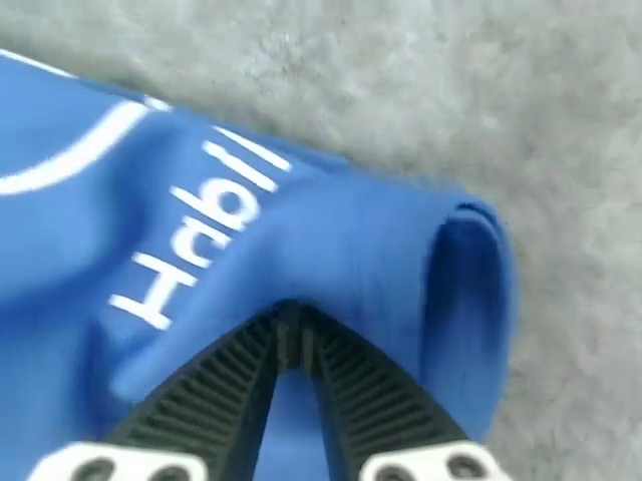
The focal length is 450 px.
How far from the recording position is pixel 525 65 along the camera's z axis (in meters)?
0.147

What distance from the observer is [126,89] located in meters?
0.129

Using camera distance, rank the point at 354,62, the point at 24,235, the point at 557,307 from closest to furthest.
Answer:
1. the point at 24,235
2. the point at 354,62
3. the point at 557,307

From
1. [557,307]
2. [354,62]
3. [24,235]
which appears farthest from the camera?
[557,307]

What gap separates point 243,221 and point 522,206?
9.3 cm

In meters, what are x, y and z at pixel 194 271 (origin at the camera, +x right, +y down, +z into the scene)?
(-0.038, 0.008, 0.128)

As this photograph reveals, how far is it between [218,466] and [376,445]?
2.8cm

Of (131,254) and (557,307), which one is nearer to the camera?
(131,254)

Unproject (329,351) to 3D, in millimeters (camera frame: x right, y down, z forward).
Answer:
(0, 27, 110)

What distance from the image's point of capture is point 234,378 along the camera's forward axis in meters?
0.098

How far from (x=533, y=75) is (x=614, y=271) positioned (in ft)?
0.246

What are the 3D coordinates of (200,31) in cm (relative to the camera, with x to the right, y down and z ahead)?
(-3.7, -6.0, 13.0)

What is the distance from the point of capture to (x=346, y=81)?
0.454ft

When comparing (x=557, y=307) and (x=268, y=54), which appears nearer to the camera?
(x=268, y=54)

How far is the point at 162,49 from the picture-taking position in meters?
0.129

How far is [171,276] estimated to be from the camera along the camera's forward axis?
0.127 m

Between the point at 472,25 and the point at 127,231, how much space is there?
0.397ft

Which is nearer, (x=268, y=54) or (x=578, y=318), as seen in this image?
(x=268, y=54)

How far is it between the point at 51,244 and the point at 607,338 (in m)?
0.183

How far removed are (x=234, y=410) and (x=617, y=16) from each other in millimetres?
169

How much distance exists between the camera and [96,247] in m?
0.121

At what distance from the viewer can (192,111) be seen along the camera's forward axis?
0.132 meters

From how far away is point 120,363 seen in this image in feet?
0.421
